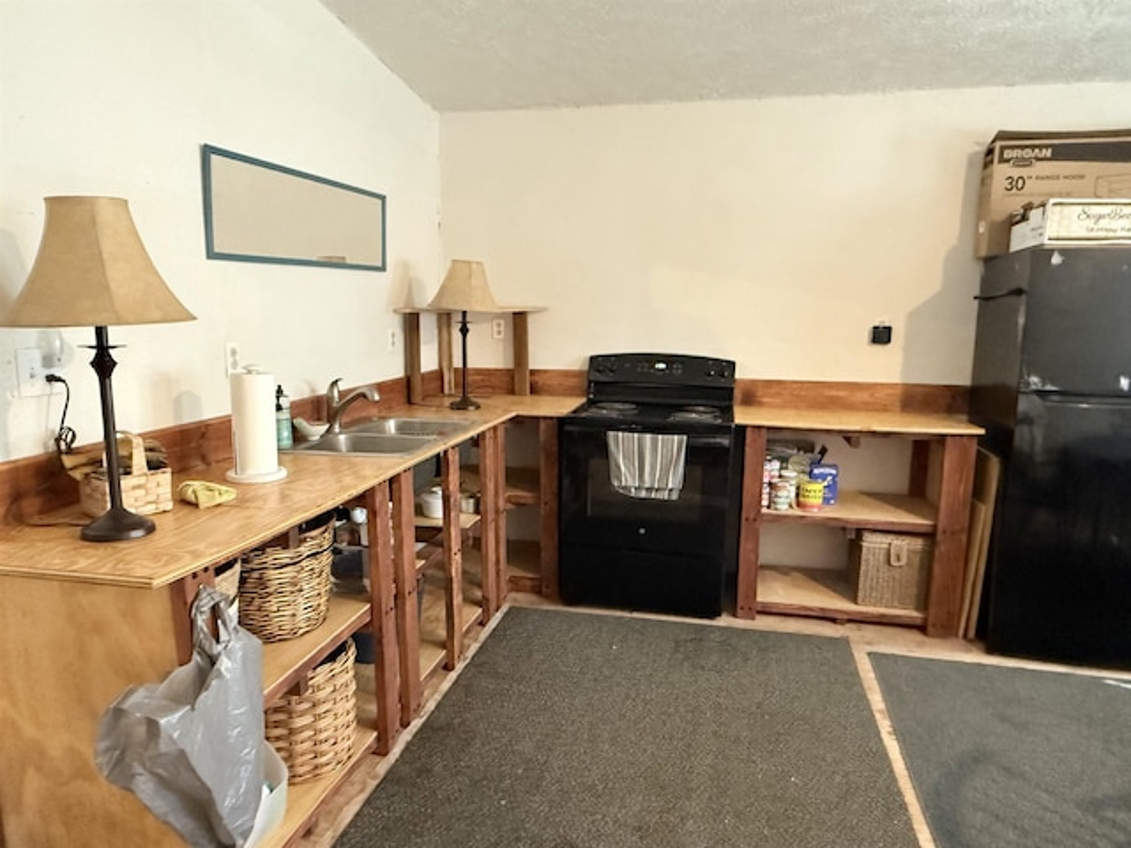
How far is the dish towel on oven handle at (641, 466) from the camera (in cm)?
299.4
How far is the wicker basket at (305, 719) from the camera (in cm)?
182.2
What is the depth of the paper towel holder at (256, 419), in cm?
187.4
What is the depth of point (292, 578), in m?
1.757
